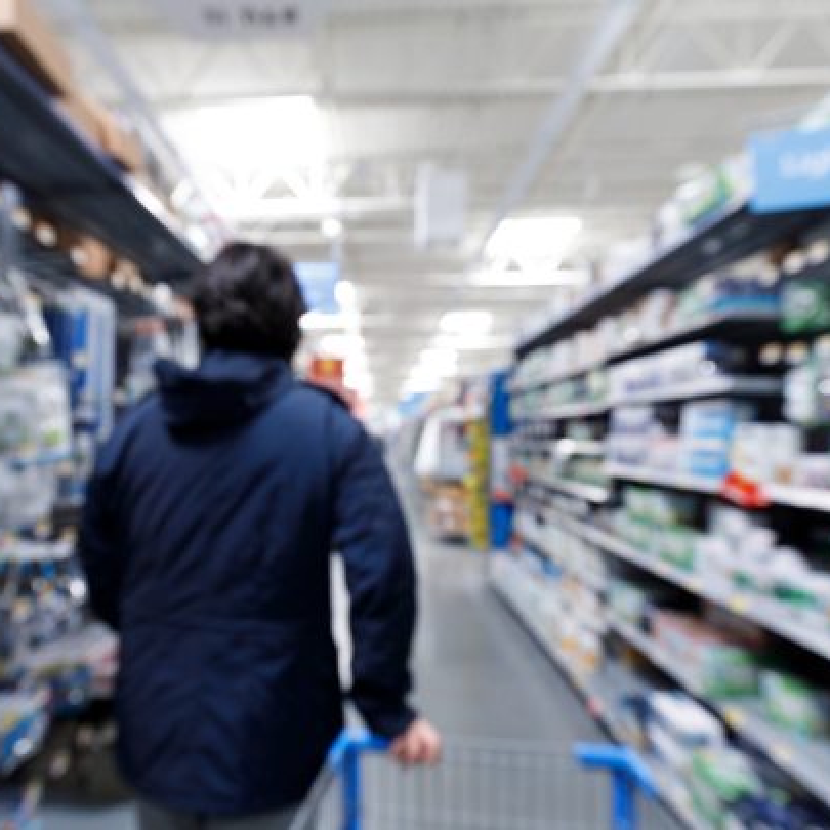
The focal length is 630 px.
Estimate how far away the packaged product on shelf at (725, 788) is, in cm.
226.0
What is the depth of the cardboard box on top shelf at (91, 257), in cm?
271.9
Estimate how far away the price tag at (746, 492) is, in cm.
229.9
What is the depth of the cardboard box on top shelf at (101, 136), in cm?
224.0
